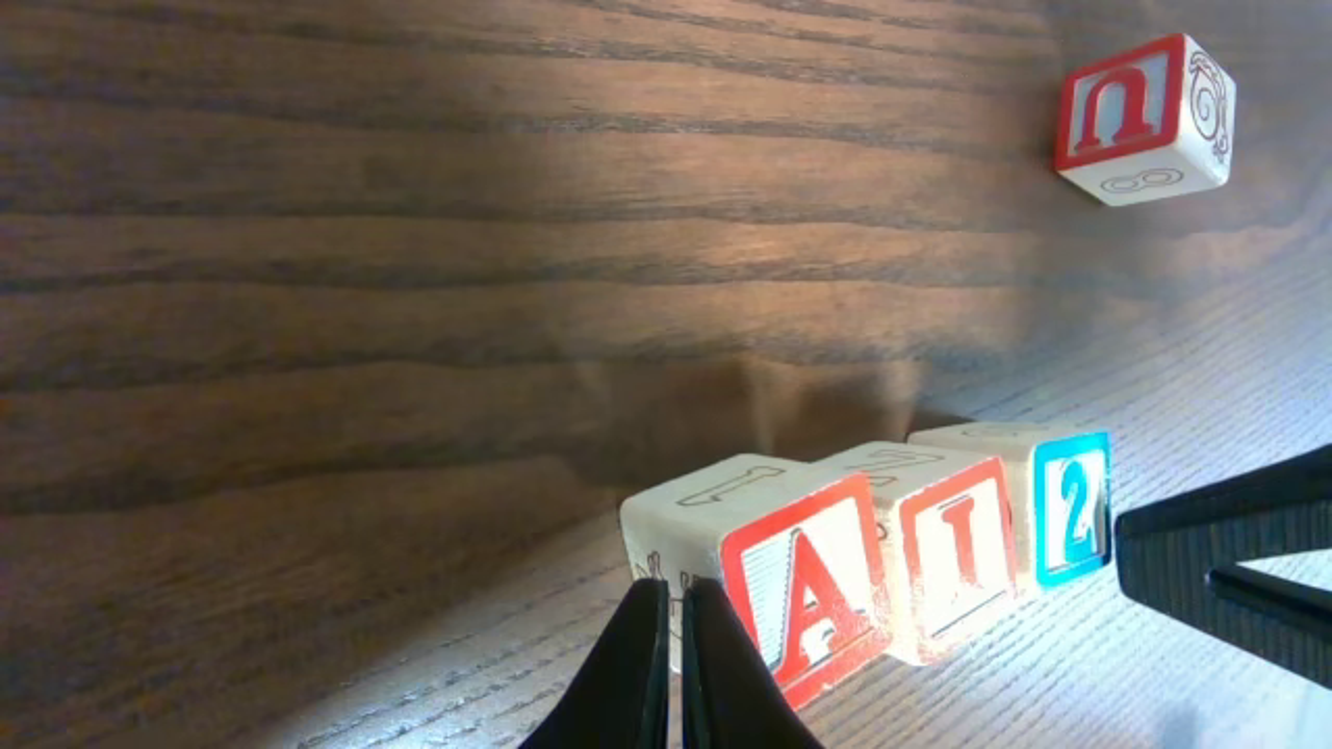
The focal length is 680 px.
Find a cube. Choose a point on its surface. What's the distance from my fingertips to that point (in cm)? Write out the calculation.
Where the fingertips would meet: pixel (664, 614), depth ~ 9.5 cm
Cube: pixel (760, 523), depth ~ 9.2 cm
Ahead = object depth - fingertip depth = 9.2 - 9.5 = -0.3 cm
Right of the fingertips ~ 1.3 cm
Down from the fingertips ~ -1.3 cm
Total distance = sqrt(ahead**2 + right**2 + down**2) = sqrt((-0.3)**2 + 1.3**2 + (-1.3)**2) = 1.9 cm
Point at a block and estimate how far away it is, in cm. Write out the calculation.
Position in the image: (1145, 144)
Opposite edges: (1131, 51), (1159, 198)
Size in pixels = sqrt((1159 - 1131)**2 + (198 - 51)**2) = 150 px
Real size ~ 4.0 cm
Distance = focal length * real size / size in pixels = 680 * 4.0 / 150 = 18.1 cm
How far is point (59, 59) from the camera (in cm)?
7.9
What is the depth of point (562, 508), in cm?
11.1
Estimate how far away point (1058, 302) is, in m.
0.189
